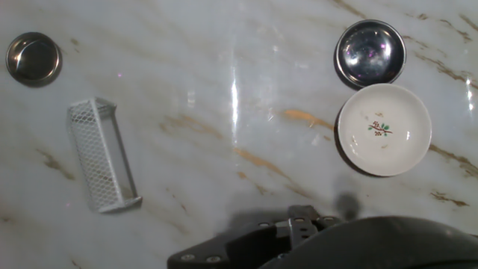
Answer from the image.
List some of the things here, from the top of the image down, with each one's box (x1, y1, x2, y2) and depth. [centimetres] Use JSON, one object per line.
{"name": "silver metal bowl", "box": [334, 19, 406, 89], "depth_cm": 39.2}
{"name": "silver metal bowl", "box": [6, 32, 62, 87], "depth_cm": 39.1}
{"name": "white ceramic plate", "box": [338, 84, 432, 176], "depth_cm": 38.6}
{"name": "white mesh basket", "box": [67, 98, 142, 213], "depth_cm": 33.7}

